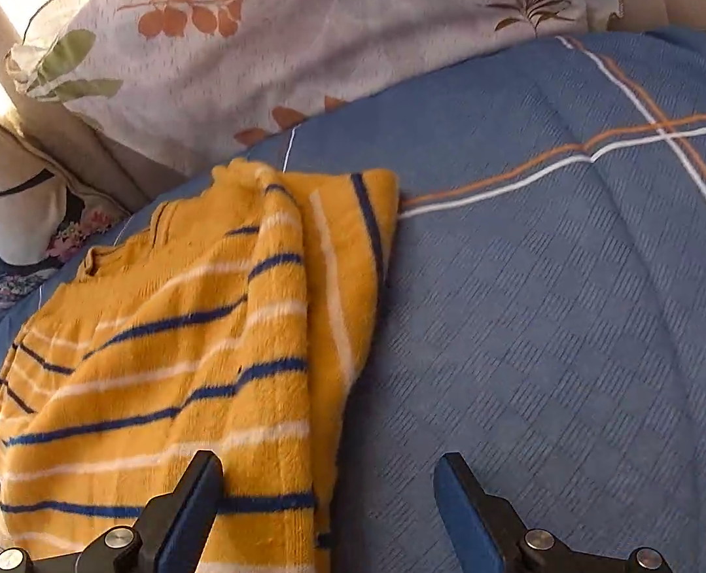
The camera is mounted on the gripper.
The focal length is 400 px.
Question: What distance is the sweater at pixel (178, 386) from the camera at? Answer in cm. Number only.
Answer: 14.8

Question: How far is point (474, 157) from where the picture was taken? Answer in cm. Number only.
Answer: 19.3

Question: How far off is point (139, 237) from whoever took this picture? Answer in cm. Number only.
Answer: 29.8

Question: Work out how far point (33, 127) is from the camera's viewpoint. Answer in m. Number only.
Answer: 0.301

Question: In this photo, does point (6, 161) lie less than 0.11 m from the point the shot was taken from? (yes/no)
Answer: No.

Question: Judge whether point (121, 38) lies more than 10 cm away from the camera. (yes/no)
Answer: Yes.

